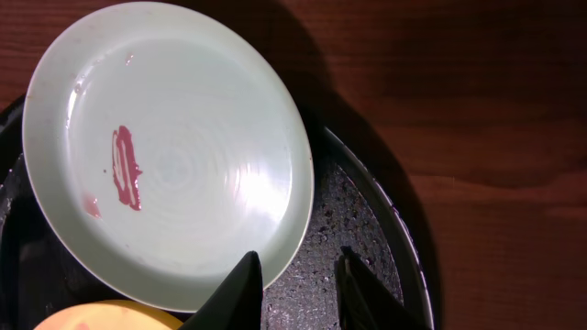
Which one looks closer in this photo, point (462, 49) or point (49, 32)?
point (462, 49)

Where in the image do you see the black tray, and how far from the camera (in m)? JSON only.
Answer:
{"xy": [368, 215], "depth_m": 0.185}

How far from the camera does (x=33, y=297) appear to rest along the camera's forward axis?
0.785 feet

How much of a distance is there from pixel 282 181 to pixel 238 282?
104mm

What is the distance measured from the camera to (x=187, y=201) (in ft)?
0.632

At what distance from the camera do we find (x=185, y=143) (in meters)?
0.184

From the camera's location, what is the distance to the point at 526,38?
16.2cm

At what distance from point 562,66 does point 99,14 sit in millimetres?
255

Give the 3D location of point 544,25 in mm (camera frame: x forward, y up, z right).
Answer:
(160, 75, 137)

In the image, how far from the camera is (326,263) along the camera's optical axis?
193mm

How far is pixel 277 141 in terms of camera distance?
169 millimetres

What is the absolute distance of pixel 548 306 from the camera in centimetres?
17.4

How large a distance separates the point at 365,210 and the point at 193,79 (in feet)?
0.426

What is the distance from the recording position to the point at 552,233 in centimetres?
17.0

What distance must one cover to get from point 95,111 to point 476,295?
0.868ft

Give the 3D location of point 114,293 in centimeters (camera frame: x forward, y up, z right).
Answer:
(22.6, -10.0, -13.5)

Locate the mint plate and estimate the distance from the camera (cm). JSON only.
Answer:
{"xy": [174, 146], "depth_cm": 18.6}

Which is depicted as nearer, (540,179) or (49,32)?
(540,179)
